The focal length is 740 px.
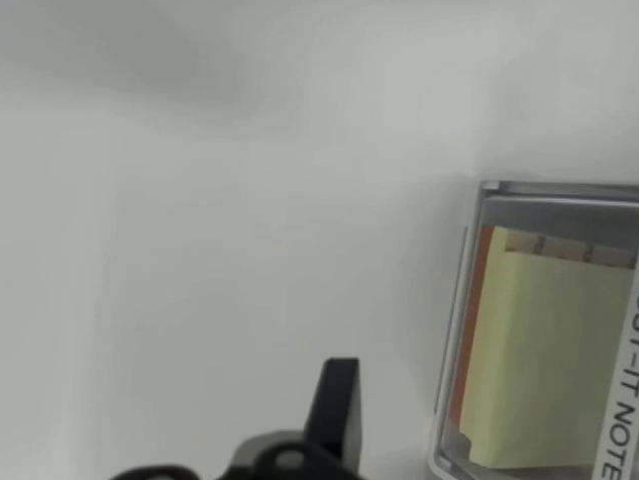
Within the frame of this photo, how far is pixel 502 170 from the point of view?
285 mm

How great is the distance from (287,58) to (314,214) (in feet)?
0.170

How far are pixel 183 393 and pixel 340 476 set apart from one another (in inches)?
5.70

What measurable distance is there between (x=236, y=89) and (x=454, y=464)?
15.6 cm

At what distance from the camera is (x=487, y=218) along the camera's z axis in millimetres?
274

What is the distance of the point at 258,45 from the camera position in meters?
0.246

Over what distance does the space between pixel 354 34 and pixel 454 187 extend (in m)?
0.066

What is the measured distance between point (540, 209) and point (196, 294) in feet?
0.390

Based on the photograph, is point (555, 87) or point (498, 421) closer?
point (498, 421)

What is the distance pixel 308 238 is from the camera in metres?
0.258

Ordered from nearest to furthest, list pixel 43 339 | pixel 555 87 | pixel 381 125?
pixel 43 339 < pixel 381 125 < pixel 555 87

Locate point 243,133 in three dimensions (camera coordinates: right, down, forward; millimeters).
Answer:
(-24, -34, 246)

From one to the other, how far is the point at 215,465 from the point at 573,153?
7.27 inches

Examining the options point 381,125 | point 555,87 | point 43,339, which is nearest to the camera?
point 43,339

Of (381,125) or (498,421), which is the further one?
(381,125)

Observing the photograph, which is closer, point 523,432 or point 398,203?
point 523,432

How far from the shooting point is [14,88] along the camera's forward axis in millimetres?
222

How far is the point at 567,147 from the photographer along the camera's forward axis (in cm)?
29.6

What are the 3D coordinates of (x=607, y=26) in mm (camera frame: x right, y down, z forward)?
(119, -88, 298)

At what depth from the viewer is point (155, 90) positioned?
23.5 centimetres

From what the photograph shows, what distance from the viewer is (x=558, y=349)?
24.0cm

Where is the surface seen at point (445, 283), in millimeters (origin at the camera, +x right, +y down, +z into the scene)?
(48, 17, 280)

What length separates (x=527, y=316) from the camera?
0.242 meters
